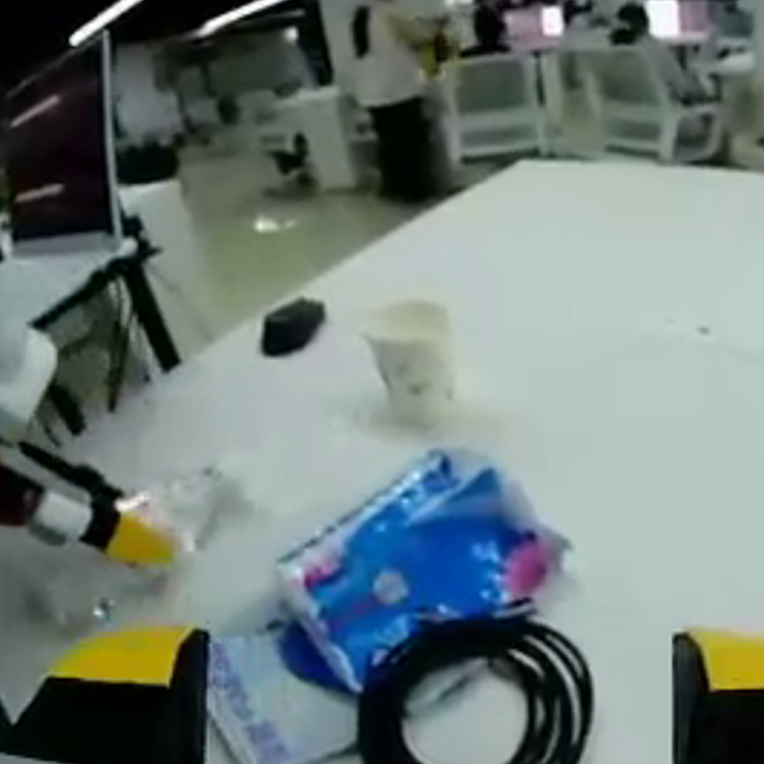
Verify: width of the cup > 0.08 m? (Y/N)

N

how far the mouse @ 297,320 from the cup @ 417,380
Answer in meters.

0.231

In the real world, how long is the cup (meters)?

0.099

